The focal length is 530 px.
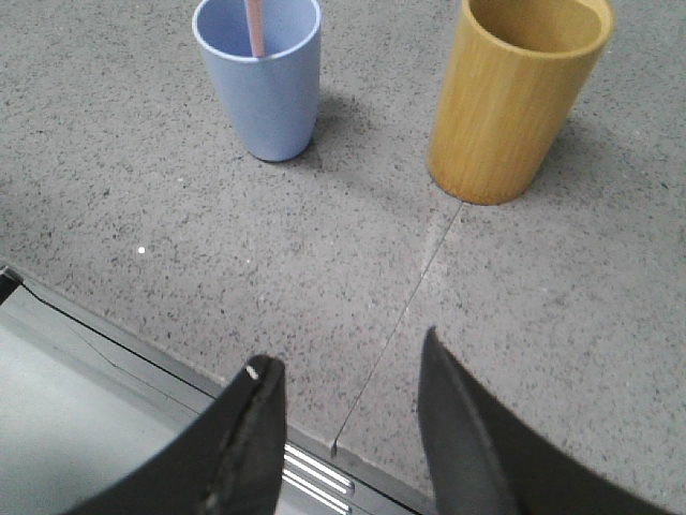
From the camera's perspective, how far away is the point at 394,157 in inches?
15.89

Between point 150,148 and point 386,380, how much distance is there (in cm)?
25.1

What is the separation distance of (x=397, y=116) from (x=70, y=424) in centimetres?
98.7

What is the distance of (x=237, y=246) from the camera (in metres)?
0.36

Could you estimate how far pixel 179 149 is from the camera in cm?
40.8

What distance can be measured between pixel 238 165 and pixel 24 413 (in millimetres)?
971

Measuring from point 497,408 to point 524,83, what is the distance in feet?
0.78

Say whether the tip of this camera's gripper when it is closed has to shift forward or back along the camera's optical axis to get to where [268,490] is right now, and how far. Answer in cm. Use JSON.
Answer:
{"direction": "back", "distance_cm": 1.8}

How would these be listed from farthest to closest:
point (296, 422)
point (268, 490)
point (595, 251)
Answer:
1. point (595, 251)
2. point (296, 422)
3. point (268, 490)

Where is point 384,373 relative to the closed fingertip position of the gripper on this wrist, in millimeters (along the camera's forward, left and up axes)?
(199, -24, -45)

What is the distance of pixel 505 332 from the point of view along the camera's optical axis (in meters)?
0.33

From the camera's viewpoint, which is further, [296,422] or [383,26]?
[383,26]

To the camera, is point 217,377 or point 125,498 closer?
point 125,498

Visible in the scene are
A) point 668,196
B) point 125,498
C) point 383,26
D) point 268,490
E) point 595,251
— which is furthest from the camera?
point 383,26

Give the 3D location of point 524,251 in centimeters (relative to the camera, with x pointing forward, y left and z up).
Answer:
(36.0, -12.6, -0.4)

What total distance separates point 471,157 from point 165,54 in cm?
28.9

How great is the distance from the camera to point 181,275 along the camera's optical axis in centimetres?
35.1

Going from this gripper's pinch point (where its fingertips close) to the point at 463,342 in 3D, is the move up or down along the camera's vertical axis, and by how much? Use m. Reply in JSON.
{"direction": "down", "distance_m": 0.028}

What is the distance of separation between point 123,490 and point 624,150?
0.43 metres

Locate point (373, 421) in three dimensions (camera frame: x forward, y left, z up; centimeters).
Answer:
(30.1, -1.9, -10.0)

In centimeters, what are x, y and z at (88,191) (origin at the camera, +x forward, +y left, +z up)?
(38.7, 18.3, 3.9)

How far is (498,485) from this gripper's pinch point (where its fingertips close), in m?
0.05

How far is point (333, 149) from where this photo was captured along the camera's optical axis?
0.41 meters

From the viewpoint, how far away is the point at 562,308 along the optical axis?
0.34m

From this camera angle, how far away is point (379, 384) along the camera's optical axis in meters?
0.31

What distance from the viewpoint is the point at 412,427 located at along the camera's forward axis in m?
0.30

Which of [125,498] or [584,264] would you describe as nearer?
[125,498]
